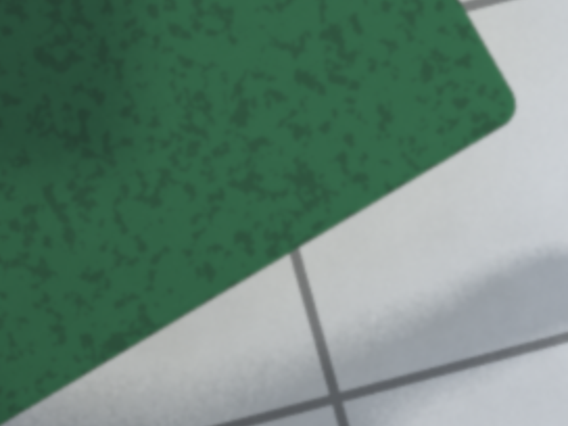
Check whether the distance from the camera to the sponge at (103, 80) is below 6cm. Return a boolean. false
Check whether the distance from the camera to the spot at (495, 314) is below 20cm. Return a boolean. true
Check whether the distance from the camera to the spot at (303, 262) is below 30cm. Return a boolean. true
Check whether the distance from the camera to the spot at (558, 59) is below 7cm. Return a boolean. false
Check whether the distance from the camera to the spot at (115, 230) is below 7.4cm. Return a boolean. false
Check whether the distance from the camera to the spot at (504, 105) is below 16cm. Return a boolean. true
